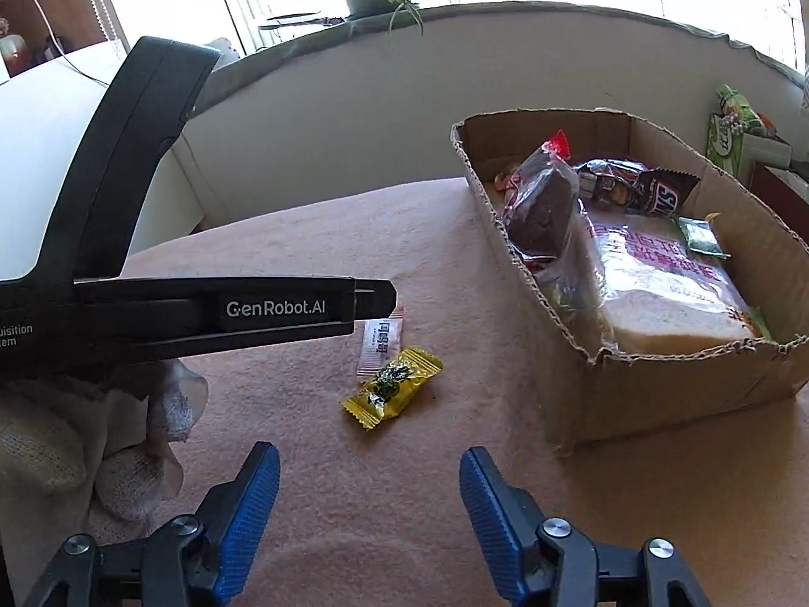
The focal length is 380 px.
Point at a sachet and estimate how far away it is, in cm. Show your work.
Pixel: (380, 345)
Opposite edges: (362, 342), (400, 348)
Apparent size = sqrt((400 - 362)^2 + (348 - 342)^2) = 38 px
Actual size ≈ 2.1 cm
Depth = focal length * actual size / apparent size = 380 * 2.1 / 38 = 21.0 cm
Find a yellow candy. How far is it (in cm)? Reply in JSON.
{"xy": [392, 389], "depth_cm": 17.0}
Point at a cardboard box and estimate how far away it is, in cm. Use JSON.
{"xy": [691, 379], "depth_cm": 8.4}
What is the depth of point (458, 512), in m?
0.132
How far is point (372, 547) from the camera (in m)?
0.131
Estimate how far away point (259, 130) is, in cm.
64.9
